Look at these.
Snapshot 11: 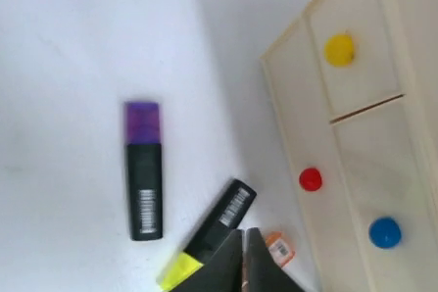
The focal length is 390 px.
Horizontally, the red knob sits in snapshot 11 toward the right.
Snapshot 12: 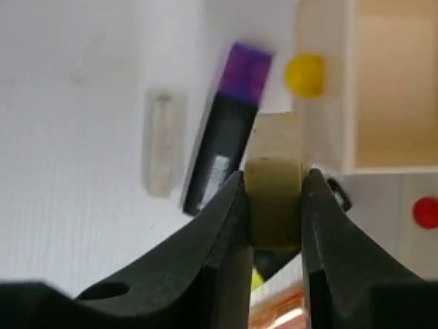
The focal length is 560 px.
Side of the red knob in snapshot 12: right.
